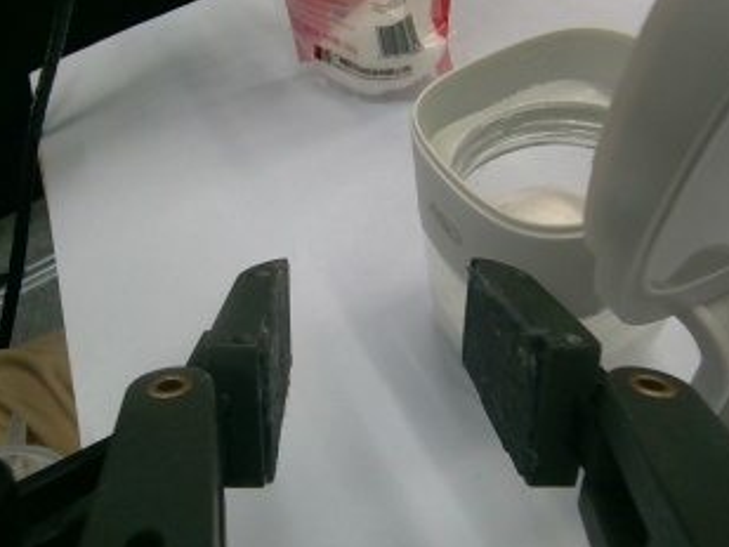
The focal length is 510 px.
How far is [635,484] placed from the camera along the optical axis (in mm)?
60

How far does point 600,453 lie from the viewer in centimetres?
7.1

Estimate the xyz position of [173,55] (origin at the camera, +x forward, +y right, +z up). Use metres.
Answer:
(0.421, -0.160, 0.183)

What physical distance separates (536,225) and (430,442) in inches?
4.36

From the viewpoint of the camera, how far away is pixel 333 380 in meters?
0.216

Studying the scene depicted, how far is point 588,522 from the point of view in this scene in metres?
0.072

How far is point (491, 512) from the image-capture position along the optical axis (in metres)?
0.174

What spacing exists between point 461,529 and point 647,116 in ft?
0.493

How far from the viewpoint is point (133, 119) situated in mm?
374

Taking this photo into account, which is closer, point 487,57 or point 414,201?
point 487,57

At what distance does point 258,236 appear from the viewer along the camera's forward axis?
0.909ft

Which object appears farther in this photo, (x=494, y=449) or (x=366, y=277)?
(x=366, y=277)

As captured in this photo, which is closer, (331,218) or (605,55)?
(605,55)

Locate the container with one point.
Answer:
[534,206]

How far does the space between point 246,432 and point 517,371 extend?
0.141 feet

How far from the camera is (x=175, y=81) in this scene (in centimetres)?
39.5

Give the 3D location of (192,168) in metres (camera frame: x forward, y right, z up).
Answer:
(0.325, -0.111, 0.068)

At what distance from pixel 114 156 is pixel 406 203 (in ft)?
0.716
